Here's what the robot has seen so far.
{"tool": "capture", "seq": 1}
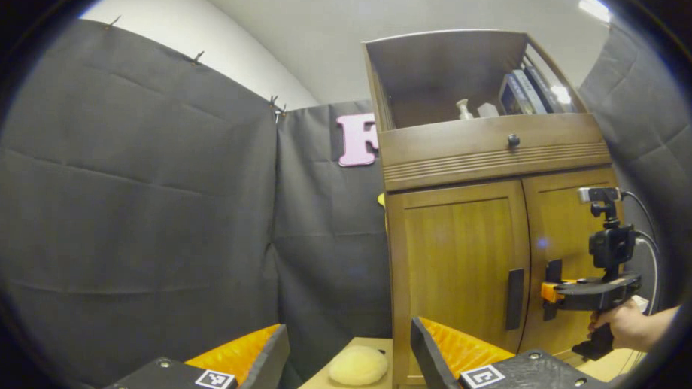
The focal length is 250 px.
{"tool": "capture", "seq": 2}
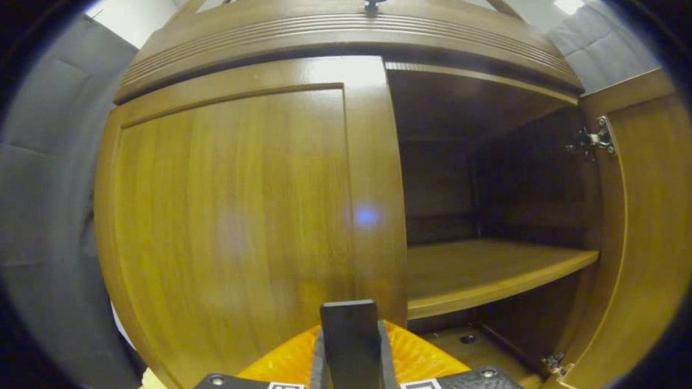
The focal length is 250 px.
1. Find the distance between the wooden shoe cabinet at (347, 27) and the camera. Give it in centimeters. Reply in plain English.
The camera is 15.3 centimeters from the wooden shoe cabinet at (347, 27).
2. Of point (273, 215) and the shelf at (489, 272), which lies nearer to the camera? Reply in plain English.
point (273, 215)
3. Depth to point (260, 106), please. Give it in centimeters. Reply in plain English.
Somewhere near 15.1 centimeters.
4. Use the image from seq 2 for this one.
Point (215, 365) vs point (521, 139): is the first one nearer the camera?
Yes.
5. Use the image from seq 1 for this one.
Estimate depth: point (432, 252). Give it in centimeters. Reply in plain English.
Depth: 40.0 centimeters.
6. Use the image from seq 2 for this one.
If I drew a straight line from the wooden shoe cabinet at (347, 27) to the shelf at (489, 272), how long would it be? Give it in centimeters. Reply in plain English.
approx 34.8 centimeters
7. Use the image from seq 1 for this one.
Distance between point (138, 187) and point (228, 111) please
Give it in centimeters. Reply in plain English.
Roughly 75.5 centimeters.
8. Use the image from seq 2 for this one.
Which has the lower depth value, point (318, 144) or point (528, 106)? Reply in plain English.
Going with point (318, 144).
